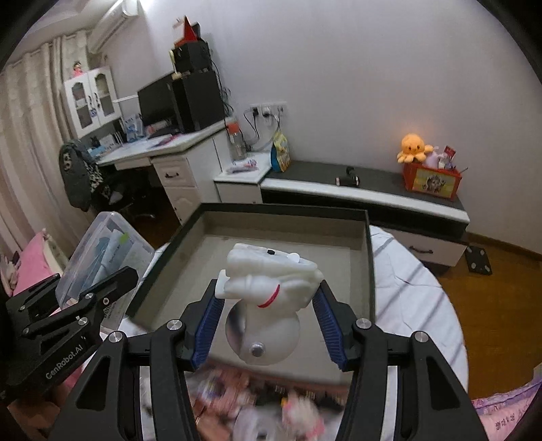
Which is the closer of the two, the round table at (x=423, y=305) or the orange plush octopus at (x=413, y=146)?
round table
depth of pixel (x=443, y=281)
Report lengths in centimeters. Round it.
87
In this image, which is closer: pixel (x=170, y=123) or the dark monitor at (x=153, y=100)?
dark monitor at (x=153, y=100)
What's the additional depth of the large shallow open box at (x=367, y=257) compared with the white animal figurine at (x=267, y=288)? Report lengths in centimeters. Round it.
14
Estimate the camera's range to the white desk at (x=175, y=149). Report lengths in centimeters. Round it.
94
Does the low dark-topped cabinet at (x=372, y=190) sit beyond the 60 cm mark from the camera?
yes
How far off is the red toy bin at (x=432, y=181) from whoever took this picture? Report lengths in centimeters. Round it.
81
